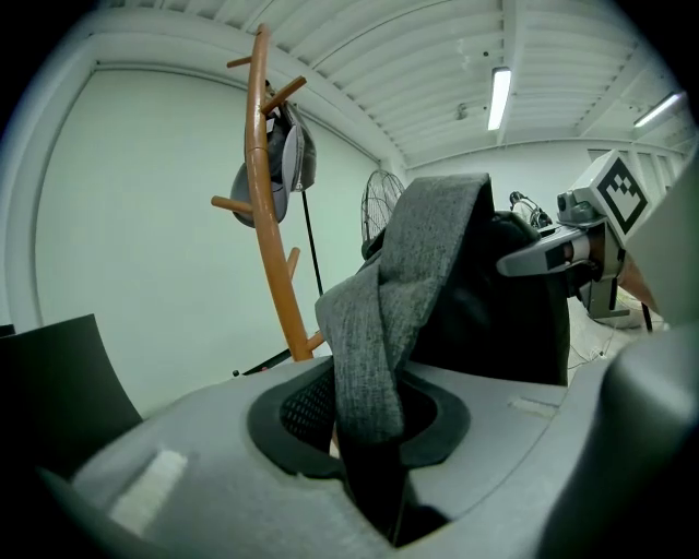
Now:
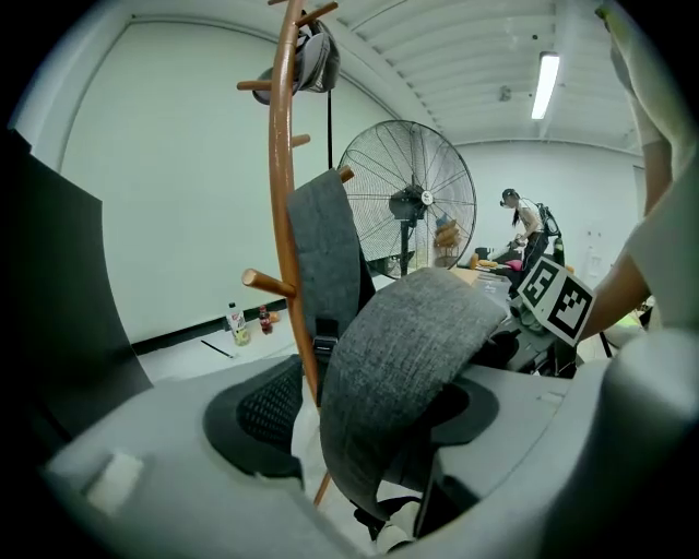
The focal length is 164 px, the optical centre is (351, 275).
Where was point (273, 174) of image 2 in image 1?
[285, 325]
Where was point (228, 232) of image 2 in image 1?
[218, 299]
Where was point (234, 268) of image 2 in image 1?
[229, 333]
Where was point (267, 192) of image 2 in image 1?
[250, 253]
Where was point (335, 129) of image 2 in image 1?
hidden
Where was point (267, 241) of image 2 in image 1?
[257, 301]
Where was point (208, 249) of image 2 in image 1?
[201, 320]
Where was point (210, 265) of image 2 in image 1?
[206, 335]
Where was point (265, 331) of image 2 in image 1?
hidden
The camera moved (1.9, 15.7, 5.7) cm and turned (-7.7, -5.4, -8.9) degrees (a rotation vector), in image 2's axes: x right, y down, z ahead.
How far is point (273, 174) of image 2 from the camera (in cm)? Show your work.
Match in image 1: (285, 325)
Lens distortion: too large to triangulate
Estimated depth ≈ 18.1 cm
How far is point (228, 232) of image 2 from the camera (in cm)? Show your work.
Match in image 1: (218, 299)
Lens distortion: too large to triangulate
Estimated depth ≈ 76.7 cm
